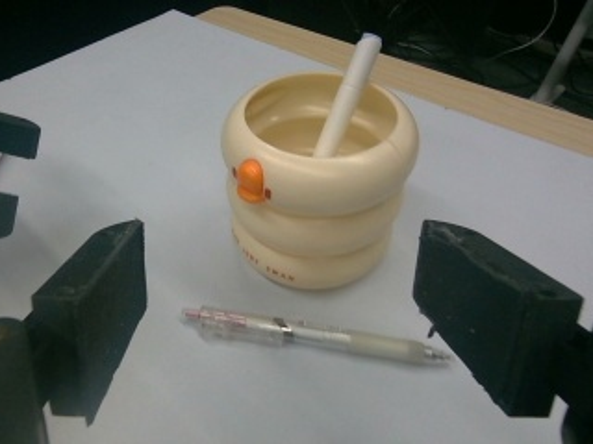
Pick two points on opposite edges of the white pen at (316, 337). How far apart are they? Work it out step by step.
Actual span: about 14.3 cm
Edge pixels: (188, 318), (450, 357)
Span in pixels = sqrt((450 - 188)^2 + (357 - 318)^2) = 265 px
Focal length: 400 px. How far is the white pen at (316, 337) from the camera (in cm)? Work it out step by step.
Depth = focal length * actual span / span in pixels = 400 * 14.3 / 265 = 21.6 cm
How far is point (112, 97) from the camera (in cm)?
41.2
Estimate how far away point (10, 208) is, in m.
0.18
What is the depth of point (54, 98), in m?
0.41
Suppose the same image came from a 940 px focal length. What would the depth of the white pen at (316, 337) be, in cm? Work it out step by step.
Depth = focal length * actual span / span in pixels = 940 * 14.3 / 265 = 50.7 cm
